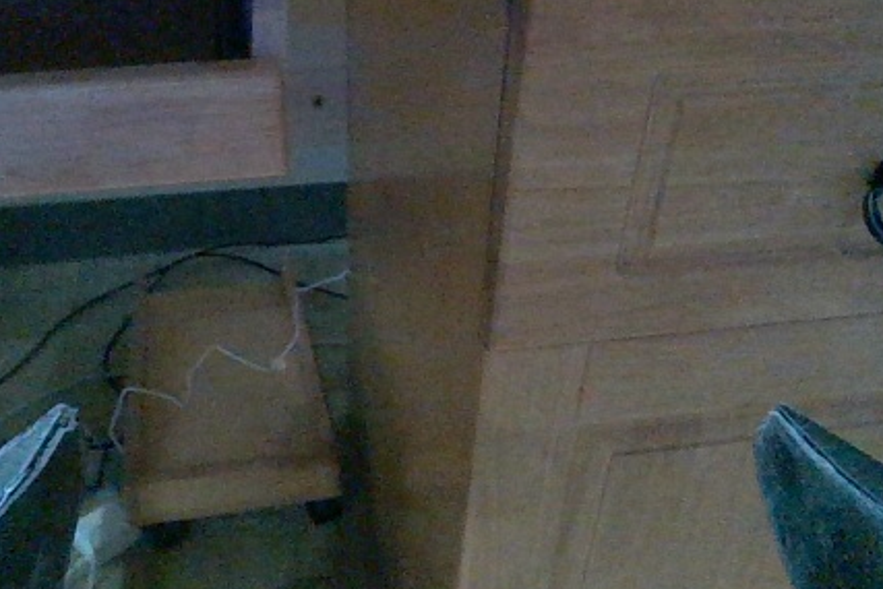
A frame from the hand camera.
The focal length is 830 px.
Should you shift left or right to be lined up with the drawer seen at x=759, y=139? right
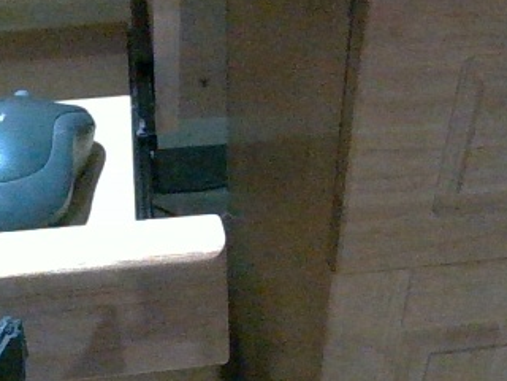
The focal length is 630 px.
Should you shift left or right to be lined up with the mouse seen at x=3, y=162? left
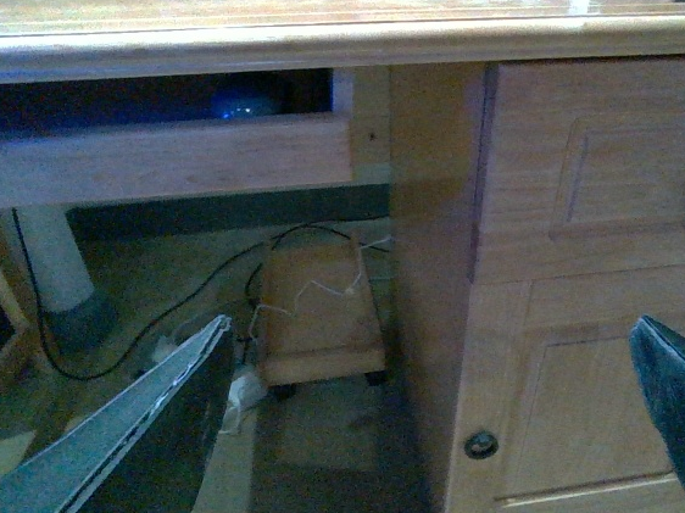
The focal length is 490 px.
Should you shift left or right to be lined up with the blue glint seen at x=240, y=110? left
